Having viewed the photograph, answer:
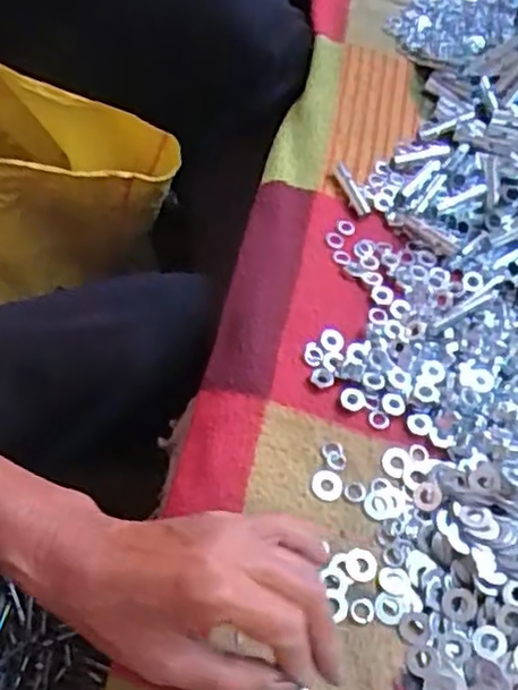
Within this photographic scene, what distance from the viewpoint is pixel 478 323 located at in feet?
1.573

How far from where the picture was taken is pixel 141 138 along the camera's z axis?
605 millimetres

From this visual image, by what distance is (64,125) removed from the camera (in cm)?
60.7

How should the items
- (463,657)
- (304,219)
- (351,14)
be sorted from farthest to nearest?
(351,14) > (304,219) > (463,657)

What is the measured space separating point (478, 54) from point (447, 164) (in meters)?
0.122

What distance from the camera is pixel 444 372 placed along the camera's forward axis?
1.518 ft

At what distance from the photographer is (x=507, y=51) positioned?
24.45 inches

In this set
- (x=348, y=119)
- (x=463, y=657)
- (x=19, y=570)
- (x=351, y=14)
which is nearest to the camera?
(x=19, y=570)

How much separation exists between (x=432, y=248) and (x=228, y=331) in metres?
0.156

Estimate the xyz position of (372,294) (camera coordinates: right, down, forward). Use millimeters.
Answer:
(73, -32, 493)

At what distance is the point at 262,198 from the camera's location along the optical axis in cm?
53.5

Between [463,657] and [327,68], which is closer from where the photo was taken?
[463,657]

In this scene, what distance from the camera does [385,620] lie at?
38.5 cm

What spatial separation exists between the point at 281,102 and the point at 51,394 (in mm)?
299

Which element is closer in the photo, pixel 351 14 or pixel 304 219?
pixel 304 219

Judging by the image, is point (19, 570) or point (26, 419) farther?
point (26, 419)

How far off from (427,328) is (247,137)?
10.76 inches

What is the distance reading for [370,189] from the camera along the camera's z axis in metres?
0.550

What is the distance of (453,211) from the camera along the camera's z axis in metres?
0.538

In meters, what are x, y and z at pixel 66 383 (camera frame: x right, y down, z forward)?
(-0.133, 0.027, 0.503)

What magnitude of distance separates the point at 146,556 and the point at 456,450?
20.8cm

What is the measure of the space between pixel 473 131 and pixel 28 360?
37.2 cm

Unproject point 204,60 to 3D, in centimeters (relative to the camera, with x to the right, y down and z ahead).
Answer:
(-4.5, -22.8, 61.3)
